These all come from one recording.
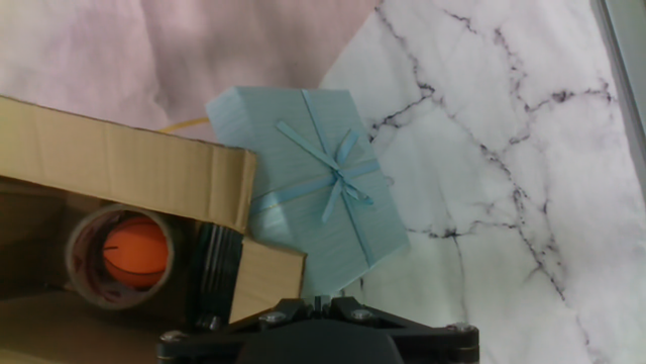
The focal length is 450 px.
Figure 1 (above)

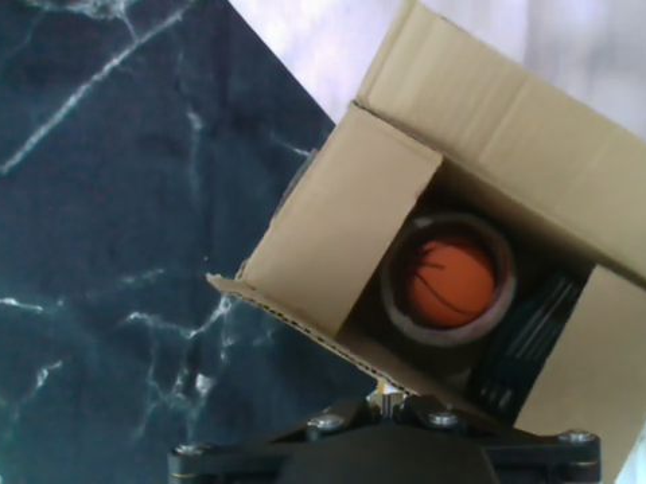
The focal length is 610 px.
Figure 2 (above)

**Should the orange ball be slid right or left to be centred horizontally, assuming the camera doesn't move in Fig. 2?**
left

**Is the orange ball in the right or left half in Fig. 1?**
left

